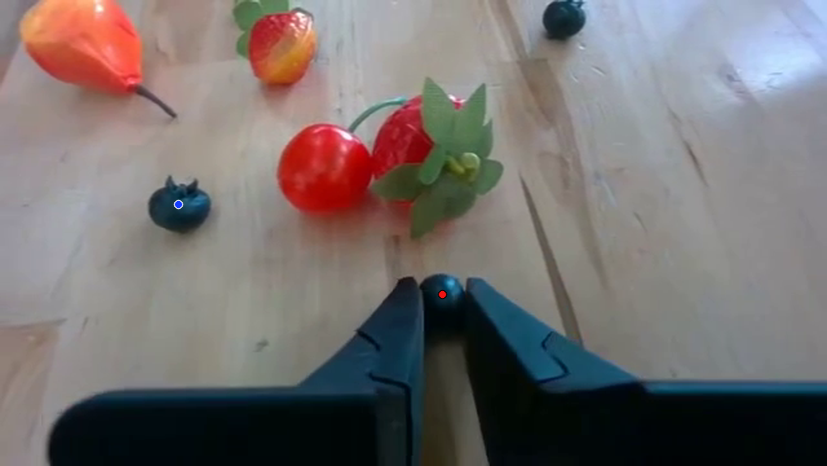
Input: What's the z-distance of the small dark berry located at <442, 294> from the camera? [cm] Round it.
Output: 10 centimetres
